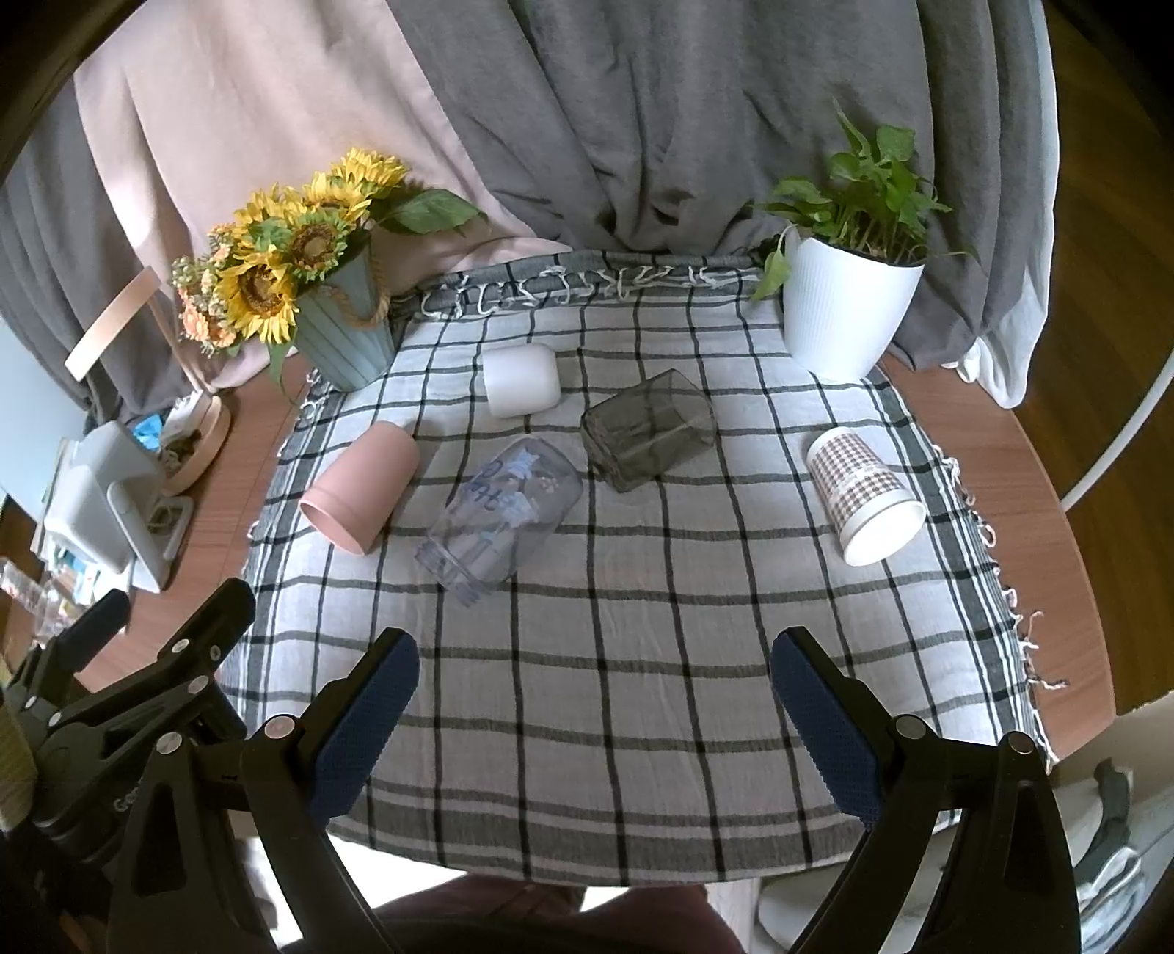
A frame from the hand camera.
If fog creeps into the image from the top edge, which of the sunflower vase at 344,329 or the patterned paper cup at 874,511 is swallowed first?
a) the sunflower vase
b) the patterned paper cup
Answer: a
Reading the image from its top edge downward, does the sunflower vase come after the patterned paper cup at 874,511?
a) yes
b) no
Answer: b
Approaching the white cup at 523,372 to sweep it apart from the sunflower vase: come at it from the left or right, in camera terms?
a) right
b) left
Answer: b
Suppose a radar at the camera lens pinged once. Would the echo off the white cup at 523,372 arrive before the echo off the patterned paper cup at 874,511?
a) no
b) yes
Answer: a
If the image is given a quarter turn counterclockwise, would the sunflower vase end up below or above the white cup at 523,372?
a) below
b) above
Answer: a
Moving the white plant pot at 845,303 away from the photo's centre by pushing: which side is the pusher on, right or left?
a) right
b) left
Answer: b
